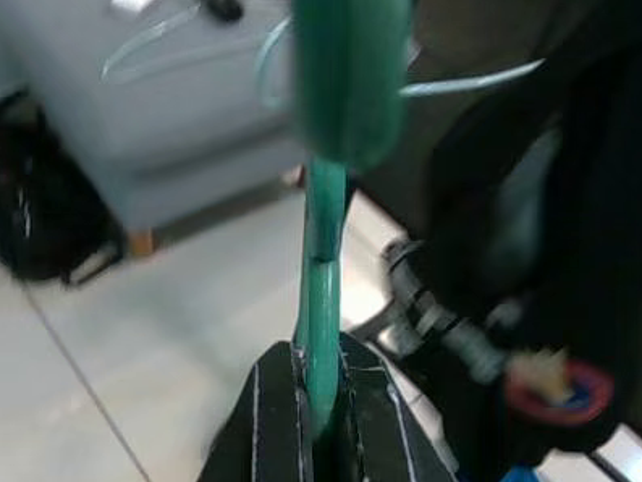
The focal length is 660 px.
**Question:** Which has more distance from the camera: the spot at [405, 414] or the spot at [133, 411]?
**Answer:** spot at [133, 411]

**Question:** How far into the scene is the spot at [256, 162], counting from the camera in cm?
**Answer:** 99.3

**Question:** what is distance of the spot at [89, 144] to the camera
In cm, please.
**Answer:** 82.7

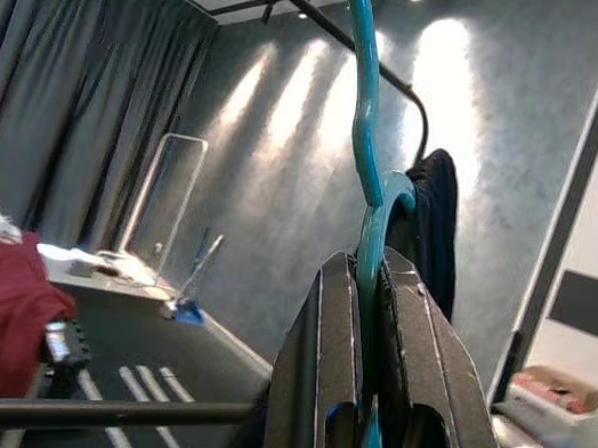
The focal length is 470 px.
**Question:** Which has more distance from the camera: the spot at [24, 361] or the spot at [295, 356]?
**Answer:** spot at [24, 361]

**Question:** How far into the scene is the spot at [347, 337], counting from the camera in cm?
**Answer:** 7.2

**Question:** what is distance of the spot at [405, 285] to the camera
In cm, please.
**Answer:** 8.4

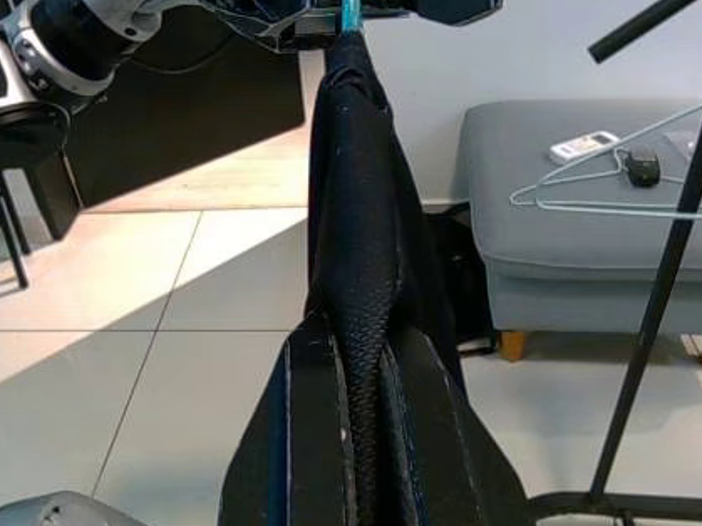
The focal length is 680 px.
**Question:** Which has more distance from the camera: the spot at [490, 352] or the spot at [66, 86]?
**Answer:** spot at [490, 352]

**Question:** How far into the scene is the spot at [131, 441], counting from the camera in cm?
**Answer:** 112.6

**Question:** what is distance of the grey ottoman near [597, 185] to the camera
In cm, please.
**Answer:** 114.5

